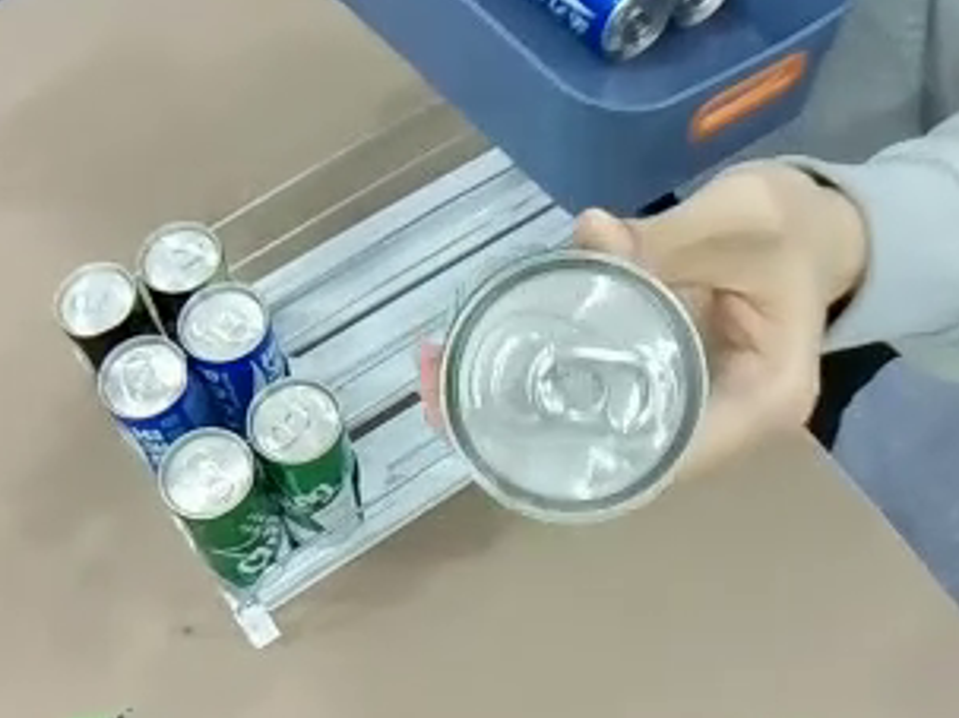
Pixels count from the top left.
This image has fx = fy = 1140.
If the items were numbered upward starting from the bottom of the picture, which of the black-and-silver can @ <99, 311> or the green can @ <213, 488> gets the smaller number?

the green can

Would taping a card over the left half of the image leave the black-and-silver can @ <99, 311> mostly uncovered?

no

